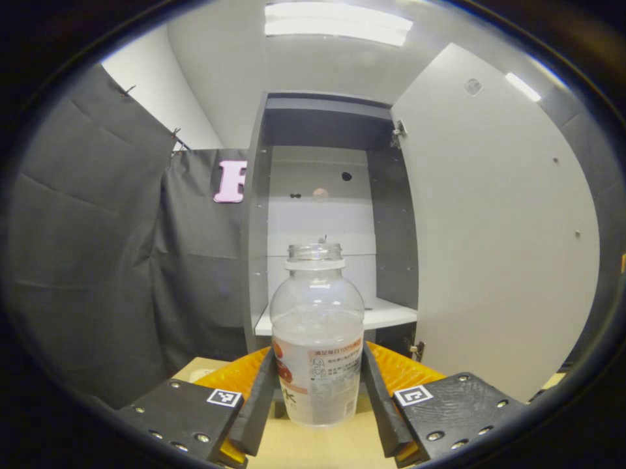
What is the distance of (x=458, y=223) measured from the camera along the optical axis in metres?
0.303

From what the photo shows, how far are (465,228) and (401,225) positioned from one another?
0.780ft

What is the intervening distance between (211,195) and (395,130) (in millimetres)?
1061

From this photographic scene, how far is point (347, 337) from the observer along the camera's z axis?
0.105 m

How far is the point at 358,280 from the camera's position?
2.220ft

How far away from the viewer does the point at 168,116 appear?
1.297 meters

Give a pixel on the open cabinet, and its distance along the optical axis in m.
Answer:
(325, 215), 0.703 m

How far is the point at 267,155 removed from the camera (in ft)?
1.859

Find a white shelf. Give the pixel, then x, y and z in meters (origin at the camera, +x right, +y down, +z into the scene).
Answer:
(377,317), at (0.150, 0.217, 0.430)

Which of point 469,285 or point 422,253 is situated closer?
point 469,285

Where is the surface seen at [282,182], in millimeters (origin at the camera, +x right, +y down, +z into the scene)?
(-106, -206, 702)

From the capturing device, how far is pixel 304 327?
104 millimetres

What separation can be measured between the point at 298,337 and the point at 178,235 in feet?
3.609

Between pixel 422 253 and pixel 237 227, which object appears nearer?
pixel 422 253

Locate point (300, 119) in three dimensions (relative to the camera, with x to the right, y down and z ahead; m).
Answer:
(-0.037, -0.386, 0.528)

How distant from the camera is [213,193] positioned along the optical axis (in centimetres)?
114.1

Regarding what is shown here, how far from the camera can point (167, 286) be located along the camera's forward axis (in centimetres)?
83.0

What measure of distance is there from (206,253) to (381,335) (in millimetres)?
911

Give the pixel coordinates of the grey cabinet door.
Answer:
(495, 228)

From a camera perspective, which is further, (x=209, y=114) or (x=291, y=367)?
(x=209, y=114)
